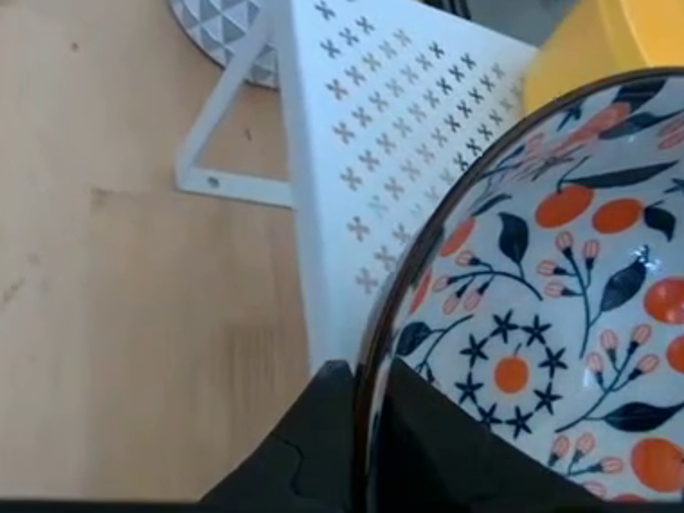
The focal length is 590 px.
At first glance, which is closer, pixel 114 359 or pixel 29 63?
pixel 114 359

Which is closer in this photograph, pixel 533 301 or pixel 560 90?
pixel 533 301

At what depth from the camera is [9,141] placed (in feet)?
0.853

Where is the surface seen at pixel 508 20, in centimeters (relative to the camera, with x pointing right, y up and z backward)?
(62.8, 89.5, -231.3)

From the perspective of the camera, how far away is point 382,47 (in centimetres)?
20.6

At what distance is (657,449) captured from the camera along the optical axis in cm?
15.0

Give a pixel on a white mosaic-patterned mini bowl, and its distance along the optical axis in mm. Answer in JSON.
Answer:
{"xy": [620, 296], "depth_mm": 150}

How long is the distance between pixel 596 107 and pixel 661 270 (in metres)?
0.057

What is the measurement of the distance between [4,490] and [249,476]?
0.643ft

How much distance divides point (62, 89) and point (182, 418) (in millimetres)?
173

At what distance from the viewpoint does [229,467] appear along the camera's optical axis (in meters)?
0.256

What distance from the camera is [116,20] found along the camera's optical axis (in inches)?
12.55

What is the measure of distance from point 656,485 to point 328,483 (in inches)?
4.83

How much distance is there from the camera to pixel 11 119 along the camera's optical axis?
0.868ft

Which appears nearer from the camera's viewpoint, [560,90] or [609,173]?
[609,173]

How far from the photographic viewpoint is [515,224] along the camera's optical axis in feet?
0.438

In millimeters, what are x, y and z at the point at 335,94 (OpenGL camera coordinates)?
(-2, 50, -184)

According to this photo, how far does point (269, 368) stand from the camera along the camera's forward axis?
0.285 meters
